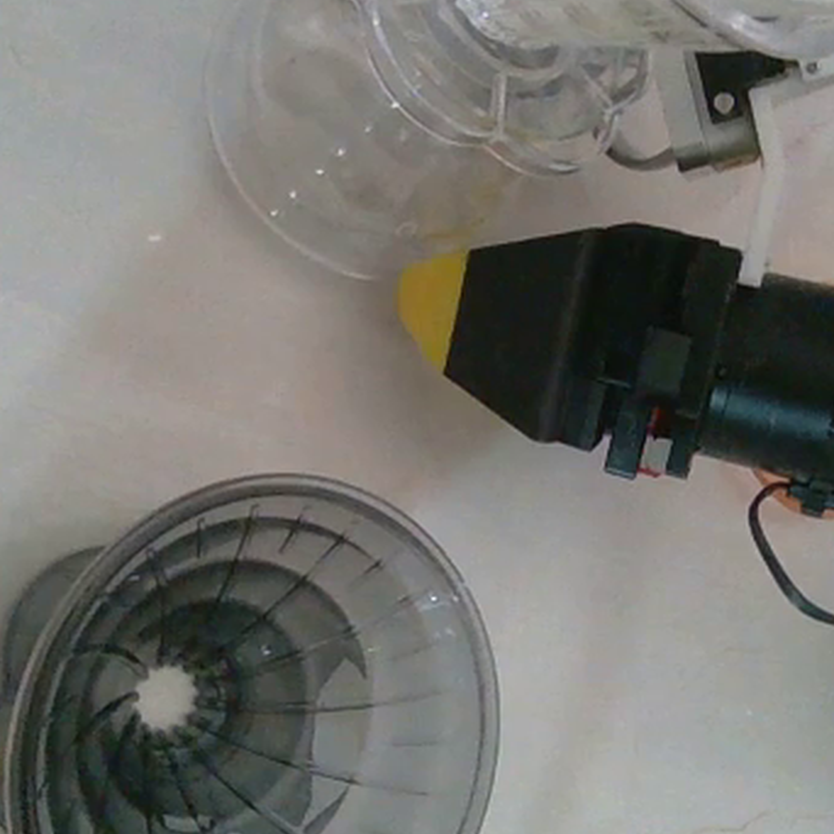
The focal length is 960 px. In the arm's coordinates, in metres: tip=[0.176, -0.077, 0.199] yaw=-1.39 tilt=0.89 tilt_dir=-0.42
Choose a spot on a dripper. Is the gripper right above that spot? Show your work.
Dripper: at (245, 725)
Spot straight below the gripper: (103, 667)
Error right in the image ≈ 0.049 m
Error up in the image ≈ -0.018 m
Image right, in the arm's axes = (cos(yaw), sin(yaw)) = (cos(-1.39), sin(-1.39)) = (0.180, -0.984)
Image up, in the arm's axes = (-sin(yaw), cos(yaw)) = (0.984, 0.180)
Move = error right × image right + error up × image up = 0.049 × (0.180, -0.984) + (-0.018) × (0.984, 0.180) = (-0.009, -0.051) m
New position = tip + move = (0.176, -0.077) + (-0.009, -0.051) = (0.167, -0.128) m
Distance to move = √((-0.009)² + (-0.051)²) = 0.052 m
Lined up (within 0.02 m)? 0.052 ≥ 0.02, so no
